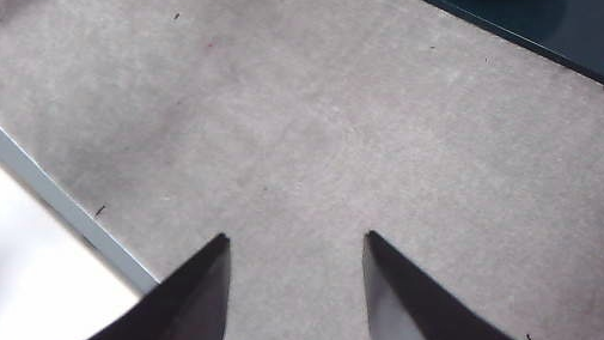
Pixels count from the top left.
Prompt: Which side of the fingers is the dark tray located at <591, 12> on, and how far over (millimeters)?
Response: 184 millimeters to the right to line up with the dark tray located at <591, 12>.

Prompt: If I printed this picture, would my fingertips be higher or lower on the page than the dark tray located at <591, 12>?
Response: The fingertips are lower in the picture.

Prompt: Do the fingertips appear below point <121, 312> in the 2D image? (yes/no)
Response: No.

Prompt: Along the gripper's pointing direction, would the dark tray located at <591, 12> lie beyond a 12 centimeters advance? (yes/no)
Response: yes

